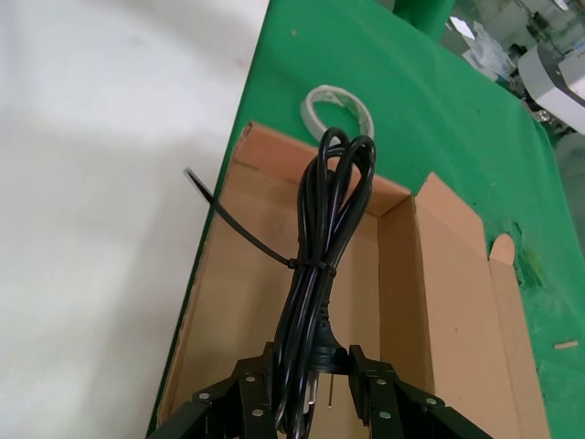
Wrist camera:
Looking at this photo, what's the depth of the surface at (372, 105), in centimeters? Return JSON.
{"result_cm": 47.8}

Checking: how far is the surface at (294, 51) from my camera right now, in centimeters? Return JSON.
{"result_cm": 45.0}

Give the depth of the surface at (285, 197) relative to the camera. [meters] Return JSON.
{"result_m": 0.345}

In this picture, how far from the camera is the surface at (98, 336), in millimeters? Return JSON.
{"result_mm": 225}

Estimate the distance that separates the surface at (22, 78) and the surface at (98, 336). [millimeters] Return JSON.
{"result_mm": 207}

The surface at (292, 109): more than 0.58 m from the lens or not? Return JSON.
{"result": false}

